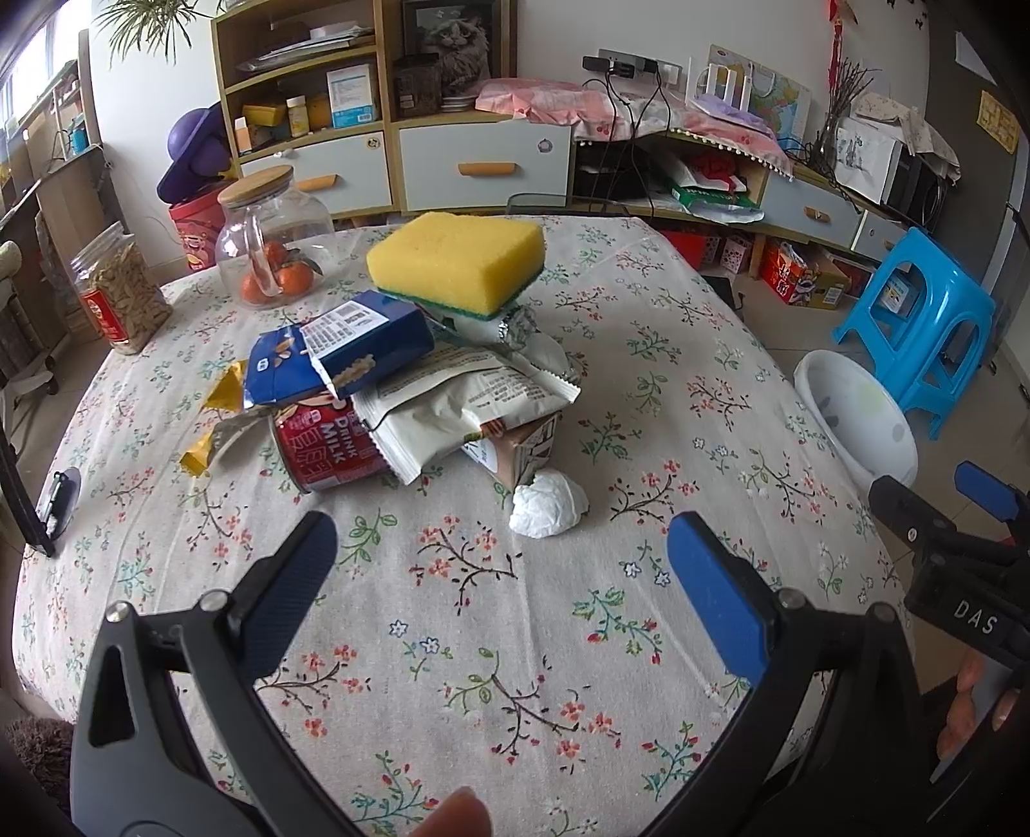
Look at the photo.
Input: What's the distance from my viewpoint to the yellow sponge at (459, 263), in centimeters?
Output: 17.6 cm
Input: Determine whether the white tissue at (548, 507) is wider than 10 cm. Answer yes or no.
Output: no
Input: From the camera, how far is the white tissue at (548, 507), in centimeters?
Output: 19.5 cm
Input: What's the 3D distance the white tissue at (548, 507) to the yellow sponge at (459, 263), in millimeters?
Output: 127 mm
